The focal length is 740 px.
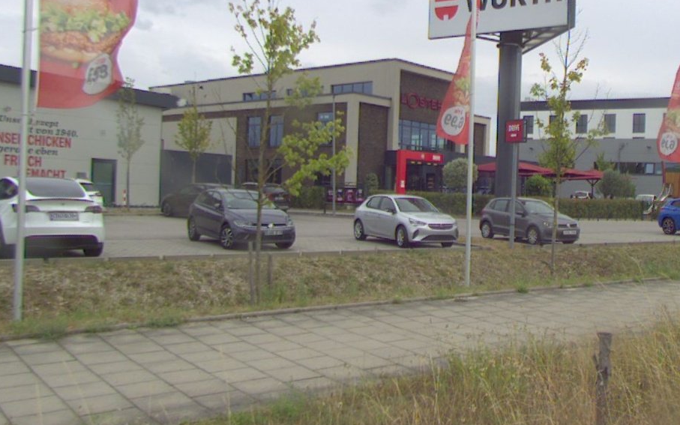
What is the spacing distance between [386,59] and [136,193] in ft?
59.7

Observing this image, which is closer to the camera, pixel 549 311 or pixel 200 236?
pixel 549 311

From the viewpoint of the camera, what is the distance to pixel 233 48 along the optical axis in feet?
42.1

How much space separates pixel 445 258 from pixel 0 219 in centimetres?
1000

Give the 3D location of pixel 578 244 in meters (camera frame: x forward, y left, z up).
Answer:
(22.65, -7.52, -0.99)

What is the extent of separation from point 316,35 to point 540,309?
6701 millimetres

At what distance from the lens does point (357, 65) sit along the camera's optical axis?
5052 cm

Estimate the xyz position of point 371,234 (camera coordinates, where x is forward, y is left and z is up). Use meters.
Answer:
(24.51, -1.10, -0.71)

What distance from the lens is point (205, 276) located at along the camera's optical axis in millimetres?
15651

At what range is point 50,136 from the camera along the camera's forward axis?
121 ft

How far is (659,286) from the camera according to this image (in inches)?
417

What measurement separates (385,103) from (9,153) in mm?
22128

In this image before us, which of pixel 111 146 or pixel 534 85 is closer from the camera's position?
pixel 534 85

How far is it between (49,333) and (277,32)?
7220mm

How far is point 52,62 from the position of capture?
33.8ft

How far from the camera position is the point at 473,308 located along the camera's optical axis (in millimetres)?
8609

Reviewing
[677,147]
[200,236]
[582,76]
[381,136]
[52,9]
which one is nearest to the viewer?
[52,9]

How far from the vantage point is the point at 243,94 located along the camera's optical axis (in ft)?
196

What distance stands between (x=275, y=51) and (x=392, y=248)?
774cm

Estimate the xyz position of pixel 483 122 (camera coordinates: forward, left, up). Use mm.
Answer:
(56029, -11107, 6649)

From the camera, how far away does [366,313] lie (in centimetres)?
817

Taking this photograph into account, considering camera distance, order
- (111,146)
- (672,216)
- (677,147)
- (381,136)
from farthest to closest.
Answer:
1. (381,136)
2. (111,146)
3. (672,216)
4. (677,147)

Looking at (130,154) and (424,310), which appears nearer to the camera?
(424,310)
